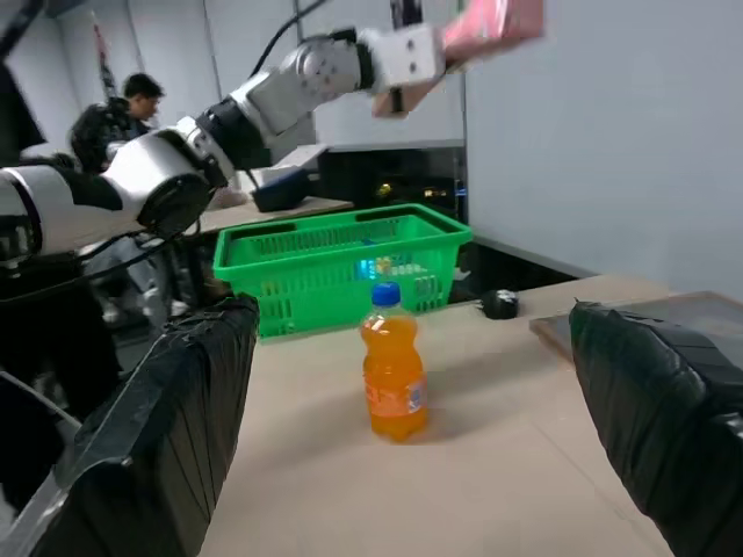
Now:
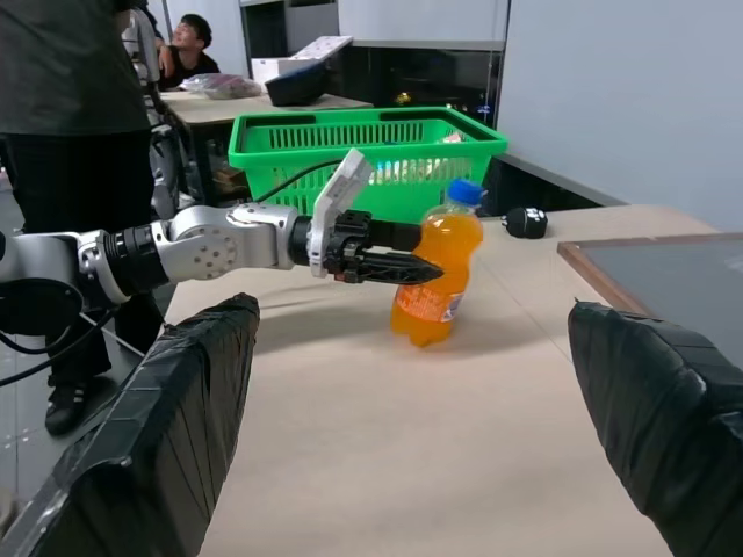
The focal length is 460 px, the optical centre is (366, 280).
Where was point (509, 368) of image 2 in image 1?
[492, 451]
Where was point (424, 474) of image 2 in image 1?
out of view
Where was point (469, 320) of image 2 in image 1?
[451, 406]
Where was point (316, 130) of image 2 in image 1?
[296, 236]
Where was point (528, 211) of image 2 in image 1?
[500, 293]
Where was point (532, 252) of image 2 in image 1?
[507, 332]
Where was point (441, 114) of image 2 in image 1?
[412, 210]
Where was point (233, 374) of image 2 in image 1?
on the gripper
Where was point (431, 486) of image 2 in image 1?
out of view
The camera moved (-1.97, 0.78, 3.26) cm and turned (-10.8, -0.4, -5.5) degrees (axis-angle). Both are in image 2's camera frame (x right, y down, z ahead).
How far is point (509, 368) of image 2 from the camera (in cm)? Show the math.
Match in image 1: (492, 451)
Lens distortion: small
Corrected for the turn = (492, 451) rotated by (10.8, 0.4, 5.5) degrees = (477, 369)
Disparity in x = 477 - 509 = -32 px
Pixels from centre = 477 - 366 = 111 px
Depth = (focal length * move right - pixels from centre * move ahead) / disparity = (460 * (-1.97) - 111 * 3.26) / (-32) = (-906.2 - 361.86) / (-32) = -1268.06 / (-32) = 39.6 cm
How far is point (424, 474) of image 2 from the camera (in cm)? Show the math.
Match in image 1: out of view, so can't triangulate
Estimated depth ≈ 30.6 cm
